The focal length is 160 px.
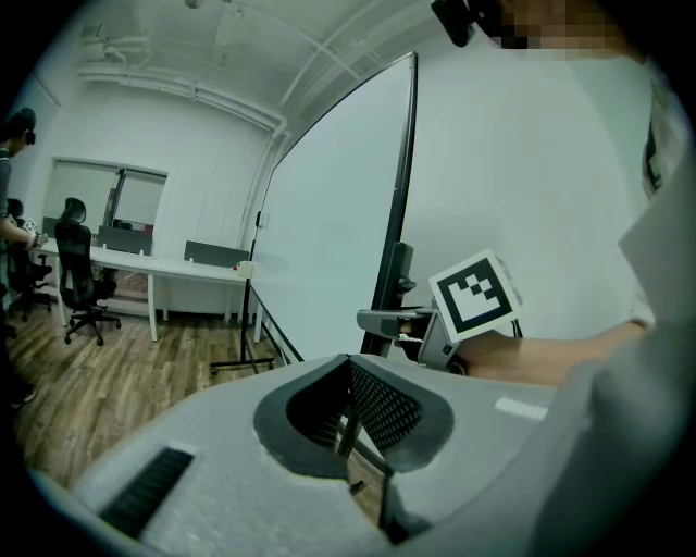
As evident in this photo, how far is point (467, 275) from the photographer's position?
12.8cm

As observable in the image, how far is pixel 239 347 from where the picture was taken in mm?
1532

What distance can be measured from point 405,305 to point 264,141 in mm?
2812

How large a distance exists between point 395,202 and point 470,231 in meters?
0.512

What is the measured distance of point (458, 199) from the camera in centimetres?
58.4

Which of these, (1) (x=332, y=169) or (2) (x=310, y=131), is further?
(2) (x=310, y=131)

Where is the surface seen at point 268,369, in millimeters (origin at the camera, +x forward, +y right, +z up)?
(1334, -744, -892)

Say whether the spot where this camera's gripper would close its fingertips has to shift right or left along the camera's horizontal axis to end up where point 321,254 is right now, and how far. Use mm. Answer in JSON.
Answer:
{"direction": "left", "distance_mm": 69}

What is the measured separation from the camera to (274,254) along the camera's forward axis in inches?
25.93

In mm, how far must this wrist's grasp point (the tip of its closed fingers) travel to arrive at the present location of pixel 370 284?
154

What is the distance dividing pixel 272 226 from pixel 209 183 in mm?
1827

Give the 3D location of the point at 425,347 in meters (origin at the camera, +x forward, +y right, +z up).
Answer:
(0.142, 0.075, -0.070)

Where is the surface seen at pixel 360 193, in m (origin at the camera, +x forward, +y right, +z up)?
(0.302, 0.025, 0.159)

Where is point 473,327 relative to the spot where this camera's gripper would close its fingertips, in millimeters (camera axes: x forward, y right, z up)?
(5, 97, 8)

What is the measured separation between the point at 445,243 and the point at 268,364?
1727mm

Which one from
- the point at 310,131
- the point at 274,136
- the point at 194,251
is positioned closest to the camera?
the point at 310,131

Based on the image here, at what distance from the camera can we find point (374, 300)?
0.783 feet

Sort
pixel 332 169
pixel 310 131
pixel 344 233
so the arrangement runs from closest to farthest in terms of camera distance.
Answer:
pixel 344 233
pixel 332 169
pixel 310 131

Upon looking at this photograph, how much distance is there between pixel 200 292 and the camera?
1704 millimetres

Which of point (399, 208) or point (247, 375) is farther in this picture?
point (247, 375)

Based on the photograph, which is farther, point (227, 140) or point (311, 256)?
point (227, 140)

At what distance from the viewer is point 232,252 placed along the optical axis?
72.79 inches

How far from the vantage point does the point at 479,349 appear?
12.5cm

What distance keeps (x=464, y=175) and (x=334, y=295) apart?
748 mm

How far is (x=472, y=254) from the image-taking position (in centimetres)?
53.6

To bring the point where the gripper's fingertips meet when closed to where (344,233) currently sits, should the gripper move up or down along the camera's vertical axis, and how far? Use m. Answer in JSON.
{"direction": "up", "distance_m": 0.136}

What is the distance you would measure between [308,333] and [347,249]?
22.6cm
